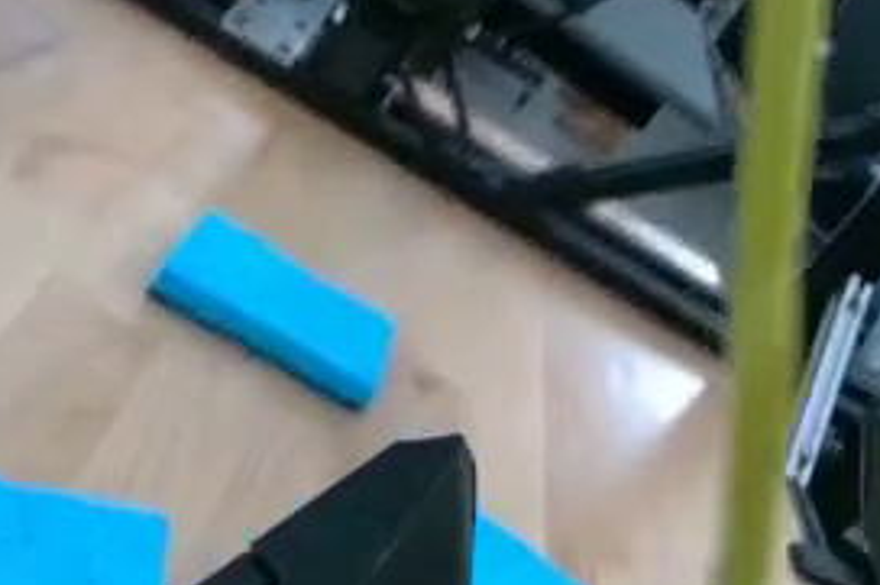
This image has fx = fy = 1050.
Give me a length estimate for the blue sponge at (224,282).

That's around 10.5 centimeters.

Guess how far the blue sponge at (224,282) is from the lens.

Roughly 45.0 centimeters from the viewpoint.

